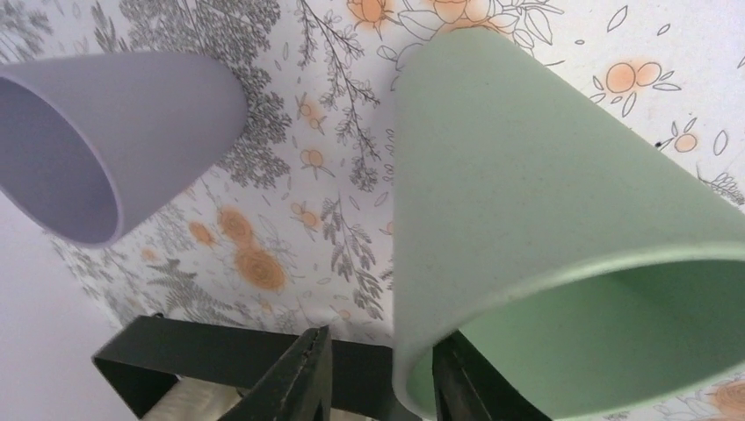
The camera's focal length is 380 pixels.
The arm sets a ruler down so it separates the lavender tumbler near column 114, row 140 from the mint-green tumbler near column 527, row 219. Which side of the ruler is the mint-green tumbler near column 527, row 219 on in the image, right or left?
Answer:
Right.
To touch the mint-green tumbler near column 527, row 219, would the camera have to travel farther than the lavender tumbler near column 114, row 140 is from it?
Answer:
No.
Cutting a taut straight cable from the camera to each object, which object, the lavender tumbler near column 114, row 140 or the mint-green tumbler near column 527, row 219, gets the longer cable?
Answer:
The lavender tumbler.
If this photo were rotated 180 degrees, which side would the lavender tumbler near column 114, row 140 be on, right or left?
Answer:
Right.
